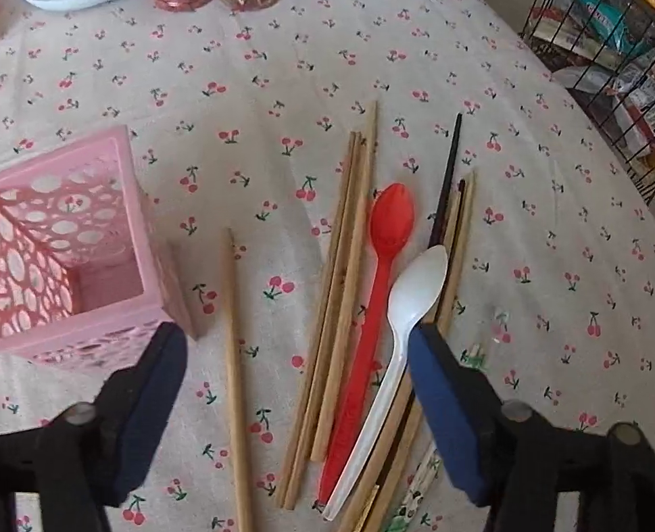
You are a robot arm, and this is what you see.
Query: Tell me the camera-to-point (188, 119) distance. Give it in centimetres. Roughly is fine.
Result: Around 26 centimeters.
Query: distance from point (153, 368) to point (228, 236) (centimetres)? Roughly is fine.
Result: Around 15 centimeters.
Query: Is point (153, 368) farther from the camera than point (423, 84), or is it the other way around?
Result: Point (423, 84).
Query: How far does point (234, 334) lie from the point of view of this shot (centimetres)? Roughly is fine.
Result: Around 22 centimeters.
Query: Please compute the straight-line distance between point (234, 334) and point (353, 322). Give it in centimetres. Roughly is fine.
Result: Around 6 centimeters.
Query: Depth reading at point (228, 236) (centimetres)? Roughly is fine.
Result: Around 24 centimeters.
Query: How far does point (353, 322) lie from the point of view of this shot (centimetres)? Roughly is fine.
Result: Around 23 centimeters.
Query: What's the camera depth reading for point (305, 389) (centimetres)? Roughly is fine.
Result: Around 21 centimeters.
